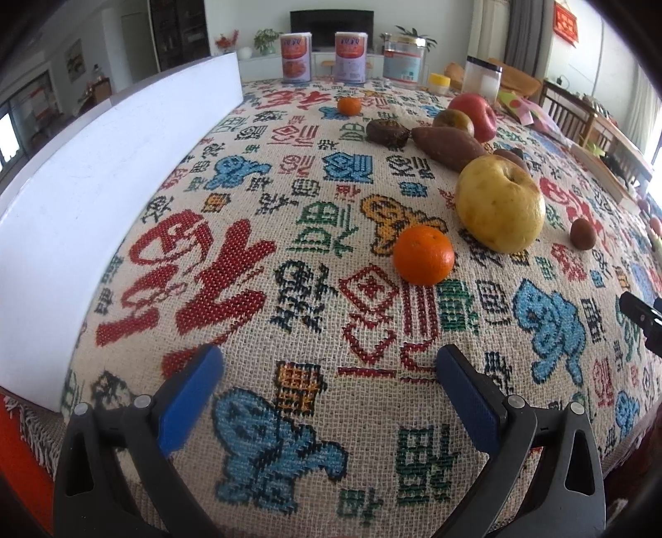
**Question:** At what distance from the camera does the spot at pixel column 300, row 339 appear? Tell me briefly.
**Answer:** Approximately 117 mm.

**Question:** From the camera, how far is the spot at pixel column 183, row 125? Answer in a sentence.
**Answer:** That's 212 mm.

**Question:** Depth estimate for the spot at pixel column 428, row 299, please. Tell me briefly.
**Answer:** Roughly 128 mm from the viewpoint.

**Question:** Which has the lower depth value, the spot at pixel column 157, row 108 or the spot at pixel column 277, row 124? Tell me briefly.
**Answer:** Should be the spot at pixel column 157, row 108.

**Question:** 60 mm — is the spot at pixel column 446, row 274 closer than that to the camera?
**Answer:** no

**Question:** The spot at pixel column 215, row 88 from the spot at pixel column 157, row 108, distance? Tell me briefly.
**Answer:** roughly 133 mm

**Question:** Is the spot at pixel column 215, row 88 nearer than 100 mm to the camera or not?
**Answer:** no

